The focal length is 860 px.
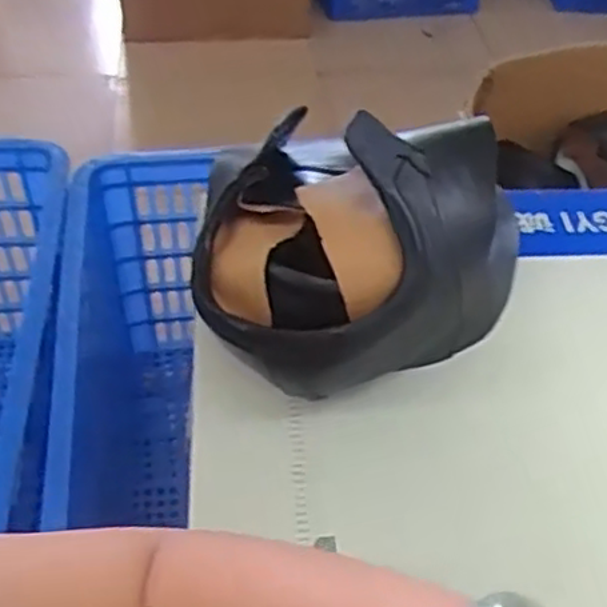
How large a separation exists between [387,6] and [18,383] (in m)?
1.804

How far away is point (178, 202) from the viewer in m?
0.978

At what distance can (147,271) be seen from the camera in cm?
104.7

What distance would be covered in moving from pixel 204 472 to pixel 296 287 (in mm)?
134

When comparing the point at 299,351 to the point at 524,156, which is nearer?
the point at 299,351

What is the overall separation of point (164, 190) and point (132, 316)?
0.195m

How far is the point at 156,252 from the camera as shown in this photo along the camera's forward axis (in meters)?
1.028

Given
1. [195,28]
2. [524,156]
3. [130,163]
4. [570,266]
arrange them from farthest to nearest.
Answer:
1. [195,28]
2. [524,156]
3. [130,163]
4. [570,266]

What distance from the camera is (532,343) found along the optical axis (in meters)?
0.534

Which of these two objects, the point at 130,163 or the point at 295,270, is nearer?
the point at 295,270

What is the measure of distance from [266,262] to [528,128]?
76.7 centimetres

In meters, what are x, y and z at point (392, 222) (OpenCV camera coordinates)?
(0.048, -0.043, 0.452)

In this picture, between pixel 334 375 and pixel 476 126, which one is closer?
pixel 334 375

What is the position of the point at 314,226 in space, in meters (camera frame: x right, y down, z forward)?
(0.006, -0.041, 0.459)

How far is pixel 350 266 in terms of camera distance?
1.464 ft

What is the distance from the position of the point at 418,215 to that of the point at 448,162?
0.056 m

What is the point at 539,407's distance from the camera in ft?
1.703

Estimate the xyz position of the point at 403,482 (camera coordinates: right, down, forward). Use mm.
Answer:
(60, 107, 507)

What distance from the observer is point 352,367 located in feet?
1.459

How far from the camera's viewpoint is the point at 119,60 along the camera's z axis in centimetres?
272.4

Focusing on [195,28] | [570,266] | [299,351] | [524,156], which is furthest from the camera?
[195,28]

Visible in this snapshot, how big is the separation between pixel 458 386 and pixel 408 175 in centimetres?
13.3

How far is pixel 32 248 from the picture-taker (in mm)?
1038
